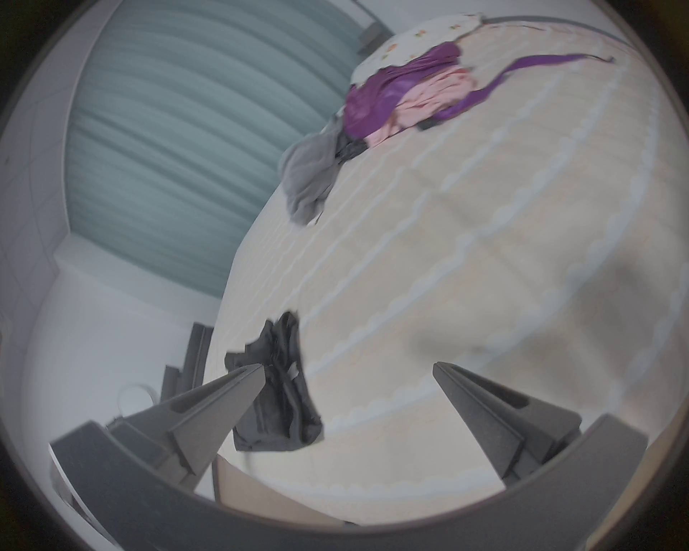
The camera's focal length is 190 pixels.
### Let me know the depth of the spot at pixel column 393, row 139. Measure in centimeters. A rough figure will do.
30

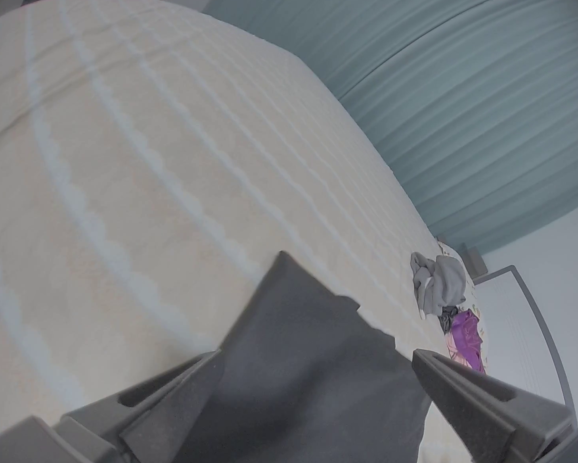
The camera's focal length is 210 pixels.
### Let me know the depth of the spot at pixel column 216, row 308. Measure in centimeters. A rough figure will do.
15

